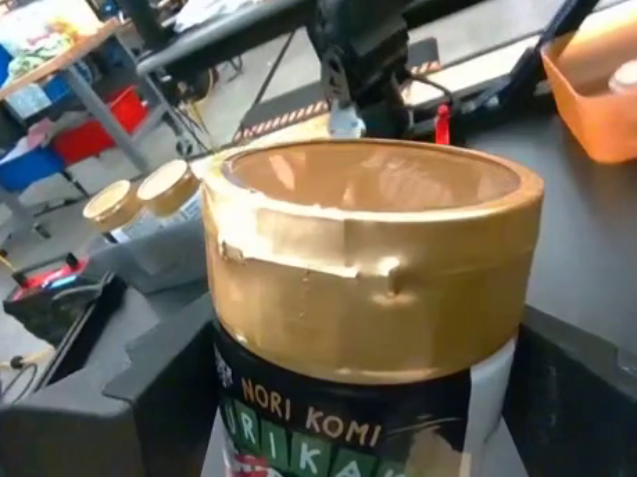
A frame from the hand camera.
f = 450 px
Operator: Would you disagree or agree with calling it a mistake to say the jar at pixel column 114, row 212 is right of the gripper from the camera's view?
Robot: agree
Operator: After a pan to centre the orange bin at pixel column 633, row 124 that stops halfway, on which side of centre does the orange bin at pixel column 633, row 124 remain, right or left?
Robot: right
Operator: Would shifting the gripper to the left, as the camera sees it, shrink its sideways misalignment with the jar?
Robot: yes
